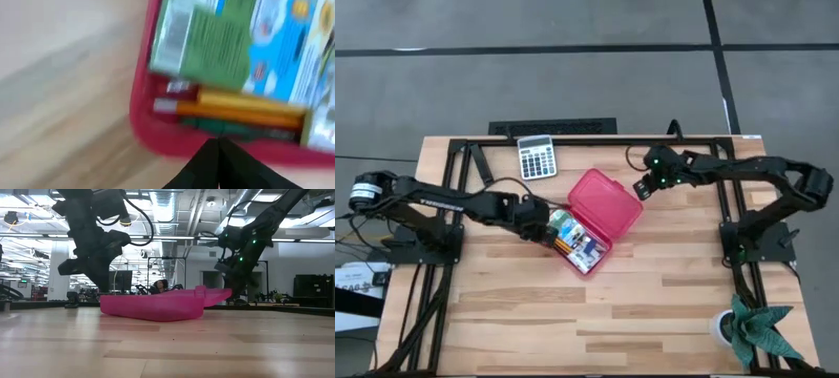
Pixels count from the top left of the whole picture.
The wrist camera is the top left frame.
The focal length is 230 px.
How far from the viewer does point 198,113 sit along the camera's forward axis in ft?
0.501

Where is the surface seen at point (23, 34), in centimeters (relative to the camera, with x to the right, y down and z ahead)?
(-7.9, -3.3, 14.0)

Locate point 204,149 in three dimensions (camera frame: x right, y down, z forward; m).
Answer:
(0.015, 0.021, 0.089)

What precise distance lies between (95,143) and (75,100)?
2.9 centimetres

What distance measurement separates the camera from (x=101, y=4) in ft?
0.484

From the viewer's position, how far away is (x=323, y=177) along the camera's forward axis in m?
0.193

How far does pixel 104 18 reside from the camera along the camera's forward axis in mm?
148

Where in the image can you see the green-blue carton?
(250,29)

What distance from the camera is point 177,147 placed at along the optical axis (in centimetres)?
15.7

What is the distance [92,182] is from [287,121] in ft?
0.458

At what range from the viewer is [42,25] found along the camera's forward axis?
0.465 feet

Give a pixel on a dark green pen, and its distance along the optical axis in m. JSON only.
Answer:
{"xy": [209, 125], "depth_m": 0.154}

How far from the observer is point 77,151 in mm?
148

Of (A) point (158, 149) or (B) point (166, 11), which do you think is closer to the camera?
(B) point (166, 11)

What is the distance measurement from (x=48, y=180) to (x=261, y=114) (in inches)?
5.60

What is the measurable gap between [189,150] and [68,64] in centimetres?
9.3

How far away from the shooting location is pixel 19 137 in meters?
0.141
